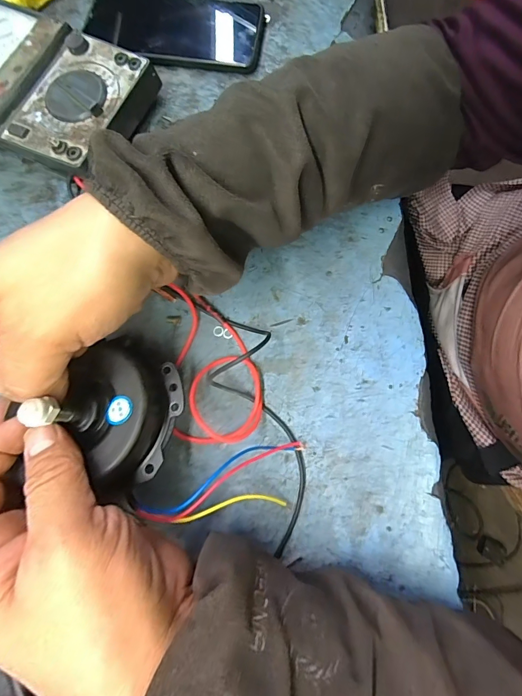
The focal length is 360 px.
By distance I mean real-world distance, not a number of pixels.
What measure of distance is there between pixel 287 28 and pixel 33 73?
0.221 metres

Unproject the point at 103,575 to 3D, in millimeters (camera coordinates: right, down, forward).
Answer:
(-62, 89, 195)

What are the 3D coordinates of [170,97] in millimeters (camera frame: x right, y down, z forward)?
(-81, -231, 303)

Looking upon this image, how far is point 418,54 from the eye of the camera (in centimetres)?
18.2

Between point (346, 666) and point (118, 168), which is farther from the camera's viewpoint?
point (346, 666)

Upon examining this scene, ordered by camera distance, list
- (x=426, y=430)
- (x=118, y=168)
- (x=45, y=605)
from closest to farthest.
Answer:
(x=118, y=168)
(x=45, y=605)
(x=426, y=430)

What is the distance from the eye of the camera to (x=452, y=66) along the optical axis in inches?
7.13

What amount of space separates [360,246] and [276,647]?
0.778 ft

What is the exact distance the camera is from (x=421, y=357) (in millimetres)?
264

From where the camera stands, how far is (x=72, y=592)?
0.621ft

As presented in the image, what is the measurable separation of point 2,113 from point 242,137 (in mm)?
227

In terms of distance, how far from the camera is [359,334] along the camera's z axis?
0.275m

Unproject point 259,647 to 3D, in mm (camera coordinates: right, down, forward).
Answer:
(5, 127, 204)

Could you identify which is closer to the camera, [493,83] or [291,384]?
[493,83]

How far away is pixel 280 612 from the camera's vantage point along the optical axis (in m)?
0.220

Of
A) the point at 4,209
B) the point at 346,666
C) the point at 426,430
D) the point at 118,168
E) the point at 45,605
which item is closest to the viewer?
the point at 118,168

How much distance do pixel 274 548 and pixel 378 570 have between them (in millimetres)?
70

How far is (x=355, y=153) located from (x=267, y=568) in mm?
245

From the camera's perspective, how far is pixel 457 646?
227 millimetres

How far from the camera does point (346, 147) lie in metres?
0.190

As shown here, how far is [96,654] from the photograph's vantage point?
0.189 m

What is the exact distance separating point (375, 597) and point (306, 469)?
78 mm

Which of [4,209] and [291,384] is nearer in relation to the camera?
[291,384]
